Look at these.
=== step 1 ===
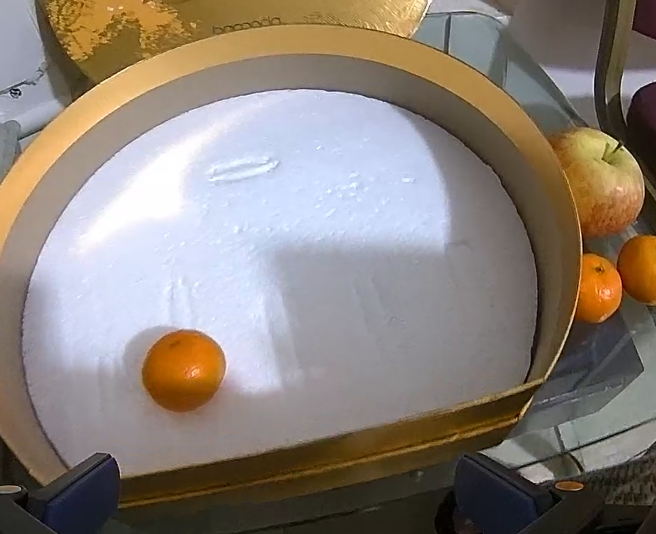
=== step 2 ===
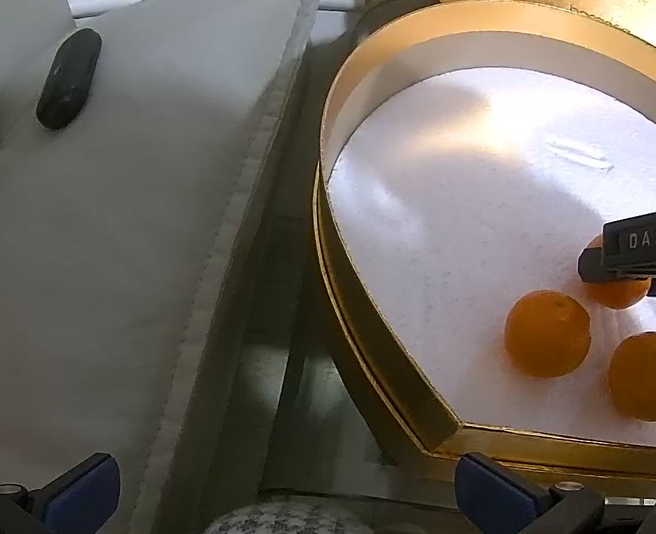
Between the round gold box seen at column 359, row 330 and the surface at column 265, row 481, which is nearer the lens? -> the round gold box seen at column 359, row 330
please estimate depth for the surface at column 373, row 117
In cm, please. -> ~34.9 centimetres
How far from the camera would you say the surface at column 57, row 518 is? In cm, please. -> ~9.0 centimetres
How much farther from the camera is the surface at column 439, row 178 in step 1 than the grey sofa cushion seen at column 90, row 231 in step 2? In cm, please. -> 7.0 centimetres
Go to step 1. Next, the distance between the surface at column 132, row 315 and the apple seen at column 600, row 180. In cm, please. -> ~31.4 centimetres
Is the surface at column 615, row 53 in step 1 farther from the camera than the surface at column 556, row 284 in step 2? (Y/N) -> Y
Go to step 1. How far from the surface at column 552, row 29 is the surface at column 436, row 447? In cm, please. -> ~55.4 centimetres
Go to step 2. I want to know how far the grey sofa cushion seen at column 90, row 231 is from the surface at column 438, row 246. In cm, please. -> ~20.7 centimetres
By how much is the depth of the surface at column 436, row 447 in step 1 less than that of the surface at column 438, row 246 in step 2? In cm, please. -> 5.6 centimetres
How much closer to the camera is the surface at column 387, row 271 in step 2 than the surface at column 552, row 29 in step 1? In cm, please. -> 27.8 centimetres
